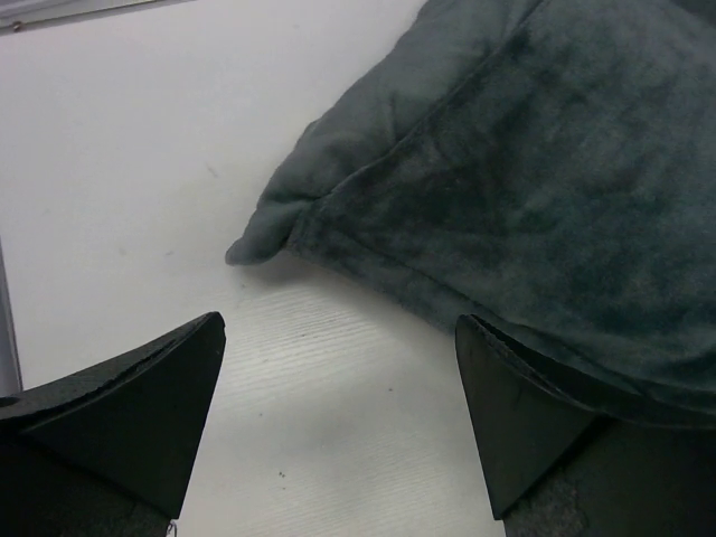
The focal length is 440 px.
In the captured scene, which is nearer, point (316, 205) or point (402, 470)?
point (316, 205)

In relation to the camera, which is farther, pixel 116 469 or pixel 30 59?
pixel 30 59

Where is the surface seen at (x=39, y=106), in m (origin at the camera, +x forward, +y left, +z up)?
(0.416, 0.305, 0.159)

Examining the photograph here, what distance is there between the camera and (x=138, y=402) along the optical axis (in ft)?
0.303

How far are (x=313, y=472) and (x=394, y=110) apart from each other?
0.941ft

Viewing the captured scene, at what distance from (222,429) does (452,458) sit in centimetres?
19.5

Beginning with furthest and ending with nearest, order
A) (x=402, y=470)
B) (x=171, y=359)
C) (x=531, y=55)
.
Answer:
(x=402, y=470)
(x=531, y=55)
(x=171, y=359)

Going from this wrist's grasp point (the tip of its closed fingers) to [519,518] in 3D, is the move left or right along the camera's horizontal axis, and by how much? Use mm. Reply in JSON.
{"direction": "right", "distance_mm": 39}

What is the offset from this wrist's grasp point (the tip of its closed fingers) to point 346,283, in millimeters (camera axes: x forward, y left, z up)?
(250, 7, 8)

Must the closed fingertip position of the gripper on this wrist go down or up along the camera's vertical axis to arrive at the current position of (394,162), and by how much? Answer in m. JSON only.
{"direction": "up", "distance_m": 0.083}

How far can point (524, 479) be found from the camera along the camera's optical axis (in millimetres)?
92

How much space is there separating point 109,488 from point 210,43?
0.463m

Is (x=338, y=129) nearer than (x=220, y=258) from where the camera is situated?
Yes

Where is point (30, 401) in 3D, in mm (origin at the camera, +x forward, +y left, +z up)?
(76, 58, -22)

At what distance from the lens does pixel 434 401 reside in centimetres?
38.4

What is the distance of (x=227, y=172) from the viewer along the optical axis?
41.4 cm

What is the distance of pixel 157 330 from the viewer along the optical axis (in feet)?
1.247

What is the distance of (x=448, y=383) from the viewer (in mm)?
388

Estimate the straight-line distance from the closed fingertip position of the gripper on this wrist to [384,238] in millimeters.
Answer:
143

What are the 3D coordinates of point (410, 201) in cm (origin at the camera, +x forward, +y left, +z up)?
(27.3, -3.1, 4.4)

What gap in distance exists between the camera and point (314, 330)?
389mm

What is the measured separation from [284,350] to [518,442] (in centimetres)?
30.7

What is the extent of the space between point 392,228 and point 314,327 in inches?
5.72

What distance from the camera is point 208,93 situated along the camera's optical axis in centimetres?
43.0

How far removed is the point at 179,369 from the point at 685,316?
262 millimetres

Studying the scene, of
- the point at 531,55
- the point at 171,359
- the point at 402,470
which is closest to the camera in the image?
the point at 171,359

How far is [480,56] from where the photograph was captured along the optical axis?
0.864ft
